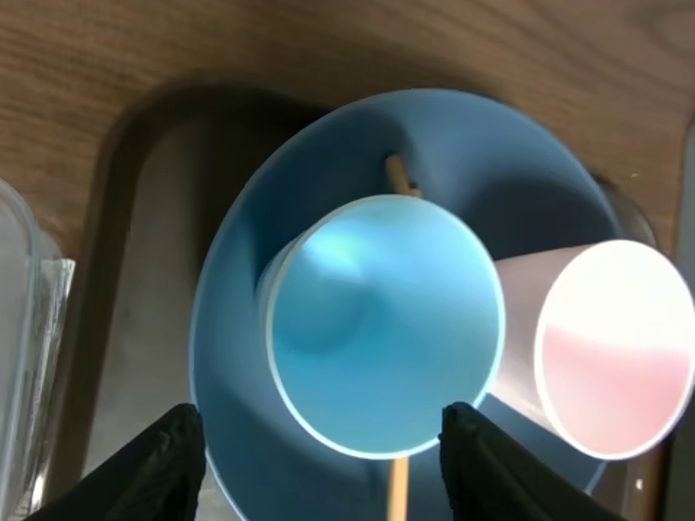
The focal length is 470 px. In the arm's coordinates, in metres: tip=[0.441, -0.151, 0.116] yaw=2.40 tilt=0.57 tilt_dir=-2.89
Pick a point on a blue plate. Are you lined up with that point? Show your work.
Blue plate: at (230, 326)
Going straight down, the gripper lands at: (269, 383)
Offset right in the picture ≈ -0.001 m
Offset up in the picture ≈ 0.007 m
Picture right, in the arm's axes = (cos(yaw), sin(yaw)) = (cos(2.40), sin(2.40)) = (-0.737, 0.675)
Picture up, in the arm's axes = (-sin(yaw), cos(yaw)) = (-0.675, -0.737)
Move = offset right × picture right + offset up × picture up = -0.001 × (-0.737, 0.675) + 0.007 × (-0.675, -0.737) = (-0.004, -0.006) m
Goal = tip + move = (0.441, -0.151) + (-0.004, -0.006) = (0.437, -0.157) m
Distance to move = √((-0.004)² + (-0.006)²) = 0.007 m
Lined up (within 0.02 m)? 0.007 < 0.02, so yes
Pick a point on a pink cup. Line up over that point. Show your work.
Pink cup: at (610, 348)
Going straight down, the gripper lands at: (269, 383)
Offset right in the picture ≈ 0.136 m
Offset up in the picture ≈ 0.001 m
Picture right, in the arm's axes = (cos(yaw), sin(yaw)) = (cos(2.40), sin(2.40)) = (-0.737, 0.675)
Picture up, in the arm's axes = (-sin(yaw), cos(yaw)) = (-0.675, -0.737)
Move = offset right × picture right + offset up × picture up = 0.136 × (-0.737, 0.675) + 0.001 × (-0.675, -0.737) = (-0.101, 0.091) m
Goal = tip + move = (0.441, -0.151) + (-0.101, 0.091) = (0.340, -0.060) m
Distance to move = √((-0.101)² + 0.091²) = 0.136 m
Already lined up (within 0.02 m)? 0.136 ≥ 0.02, so no
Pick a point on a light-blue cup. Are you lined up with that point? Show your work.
Light-blue cup: at (380, 319)
Going straight down, the gripper lands at: (269, 383)
Offset right in the picture ≈ 0.064 m
Offset up in the picture ≈ 0.009 m
Picture right, in the arm's axes = (cos(yaw), sin(yaw)) = (cos(2.40), sin(2.40)) = (-0.737, 0.675)
Picture up, in the arm's axes = (-sin(yaw), cos(yaw)) = (-0.675, -0.737)
Move = offset right × picture right + offset up × picture up = 0.064 × (-0.737, 0.675) + 0.009 × (-0.675, -0.737) = (-0.053, 0.037) m
Goal = tip + move = (0.441, -0.151) + (-0.053, 0.037) = (0.388, -0.114) m
Distance to move = √((-0.053)² + 0.037²) = 0.065 m
Lined up (within 0.02 m)? 0.065 ≥ 0.02, so no
